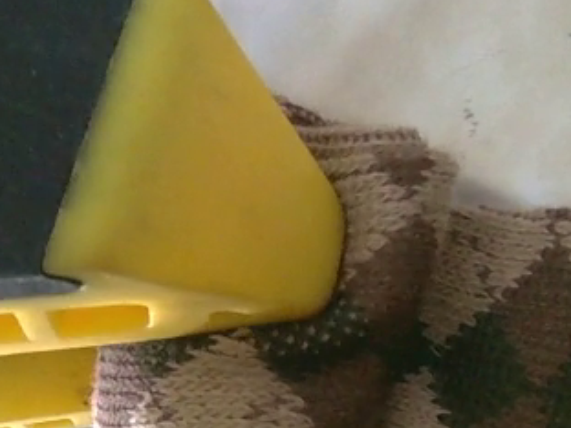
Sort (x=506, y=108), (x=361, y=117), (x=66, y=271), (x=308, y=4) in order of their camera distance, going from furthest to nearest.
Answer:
(x=308, y=4)
(x=361, y=117)
(x=506, y=108)
(x=66, y=271)

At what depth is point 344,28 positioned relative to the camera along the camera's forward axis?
148 mm

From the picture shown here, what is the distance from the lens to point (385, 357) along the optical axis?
8.8cm

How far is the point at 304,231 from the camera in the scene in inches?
3.24

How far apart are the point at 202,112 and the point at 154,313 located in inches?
0.78

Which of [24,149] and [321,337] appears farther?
[321,337]

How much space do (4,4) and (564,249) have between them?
2.61 inches

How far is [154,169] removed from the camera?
2.49 inches

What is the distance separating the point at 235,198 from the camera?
7.2 cm

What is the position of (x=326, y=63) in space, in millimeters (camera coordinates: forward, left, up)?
(148, -8, 30)

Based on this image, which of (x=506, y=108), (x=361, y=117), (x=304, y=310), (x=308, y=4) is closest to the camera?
(x=304, y=310)

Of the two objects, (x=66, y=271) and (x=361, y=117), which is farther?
(x=361, y=117)

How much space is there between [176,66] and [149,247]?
18 mm

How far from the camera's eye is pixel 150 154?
2.49 inches

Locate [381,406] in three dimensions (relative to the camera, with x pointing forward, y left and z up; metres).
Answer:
(0.090, -0.012, -0.024)

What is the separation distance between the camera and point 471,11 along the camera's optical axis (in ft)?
0.416

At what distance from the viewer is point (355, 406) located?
0.084 metres

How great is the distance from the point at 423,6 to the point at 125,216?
0.303ft

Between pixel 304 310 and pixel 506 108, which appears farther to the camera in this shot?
pixel 506 108

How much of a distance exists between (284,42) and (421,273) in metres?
0.085

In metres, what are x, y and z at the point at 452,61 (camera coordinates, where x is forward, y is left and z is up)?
(0.125, -0.027, 0.025)

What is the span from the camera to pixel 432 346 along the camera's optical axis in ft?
0.298
